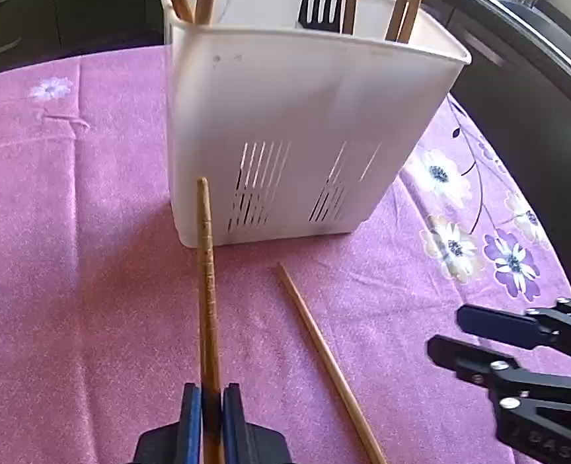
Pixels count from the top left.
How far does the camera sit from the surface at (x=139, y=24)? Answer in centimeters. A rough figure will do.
I'd estimate 164 centimeters.
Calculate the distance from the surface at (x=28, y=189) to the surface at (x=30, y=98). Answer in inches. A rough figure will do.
That's roughly 5 inches.
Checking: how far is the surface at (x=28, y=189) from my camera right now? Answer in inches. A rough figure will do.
It's 10 inches away.
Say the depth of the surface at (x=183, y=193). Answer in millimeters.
213 millimeters, roughly.
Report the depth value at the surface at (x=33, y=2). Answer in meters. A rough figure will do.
Somewhere near 1.19 meters.
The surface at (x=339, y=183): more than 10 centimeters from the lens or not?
yes
